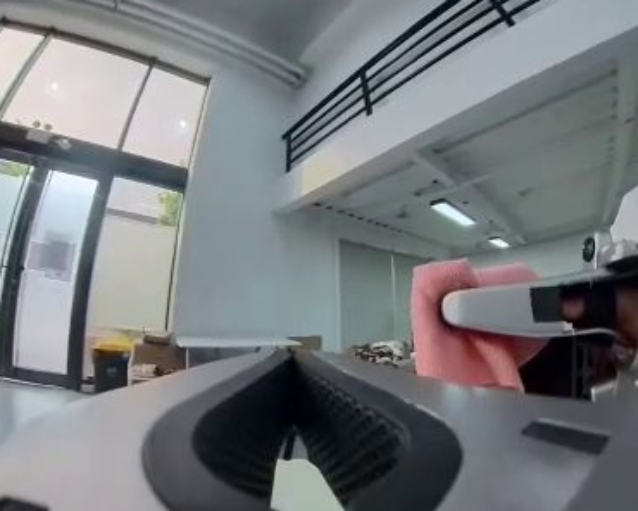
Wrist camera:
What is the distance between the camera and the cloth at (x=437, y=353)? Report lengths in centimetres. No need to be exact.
Looks like 17 centimetres.
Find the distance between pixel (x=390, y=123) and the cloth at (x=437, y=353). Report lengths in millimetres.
~2322 millimetres
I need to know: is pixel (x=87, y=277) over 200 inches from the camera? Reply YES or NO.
NO
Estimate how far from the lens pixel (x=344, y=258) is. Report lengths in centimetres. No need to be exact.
The depth is 435 centimetres.
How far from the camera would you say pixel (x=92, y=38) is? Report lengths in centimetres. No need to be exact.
I'd estimate 210 centimetres.
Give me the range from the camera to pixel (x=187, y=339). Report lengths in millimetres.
Close to 2404 millimetres.
